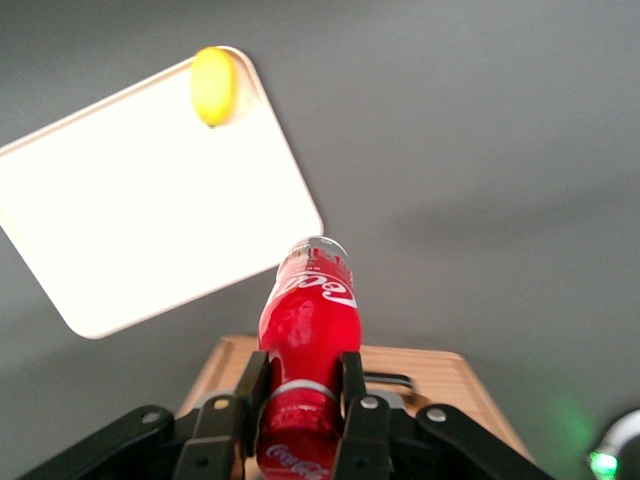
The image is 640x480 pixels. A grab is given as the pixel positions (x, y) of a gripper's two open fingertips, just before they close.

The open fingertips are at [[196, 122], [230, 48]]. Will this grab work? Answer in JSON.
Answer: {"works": true}

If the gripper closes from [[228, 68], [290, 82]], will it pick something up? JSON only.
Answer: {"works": false, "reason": "finger_hits_object"}

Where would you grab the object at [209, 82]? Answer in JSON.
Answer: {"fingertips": [[186, 66], [245, 113]]}

